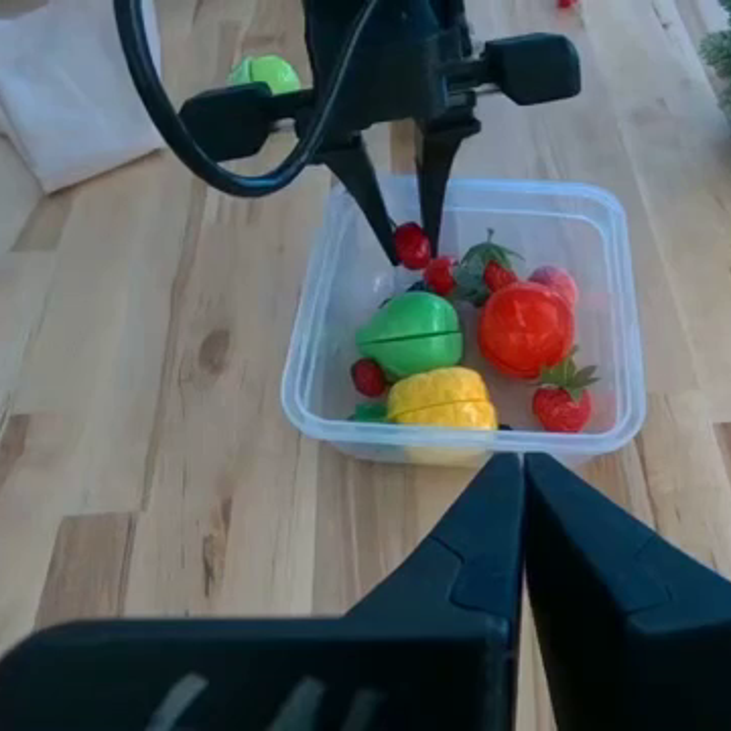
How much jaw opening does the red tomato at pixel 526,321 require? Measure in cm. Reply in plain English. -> For the red tomato at pixel 526,321, the width is 5.2 cm.
